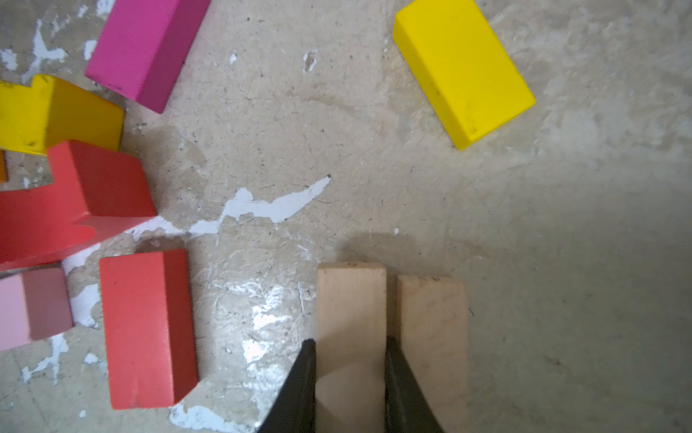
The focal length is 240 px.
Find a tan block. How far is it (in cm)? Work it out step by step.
Position in the image: (351, 300)
Edge pixels: (315, 347), (385, 348)
Apparent span = sqrt((385 - 315)^2 + (348 - 347)^2) = 70 px
Real span ≈ 2.4 cm
Distance = focal length * real span / apparent span = 240 * 2.4 / 70 = 8.2 cm
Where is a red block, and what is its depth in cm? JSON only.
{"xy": [148, 329], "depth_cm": 10.2}
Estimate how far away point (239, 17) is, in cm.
11.8
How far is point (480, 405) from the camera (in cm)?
10.2
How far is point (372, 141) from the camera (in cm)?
11.0
